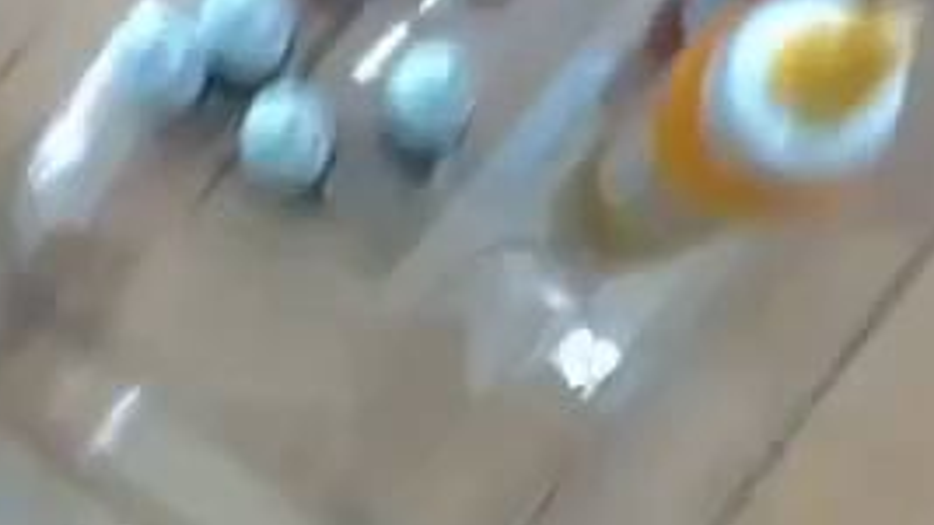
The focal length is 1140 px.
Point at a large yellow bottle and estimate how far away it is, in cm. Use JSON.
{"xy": [760, 124], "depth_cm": 16.6}
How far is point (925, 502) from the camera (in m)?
0.274
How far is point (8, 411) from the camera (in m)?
0.273
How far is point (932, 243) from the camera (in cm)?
27.3
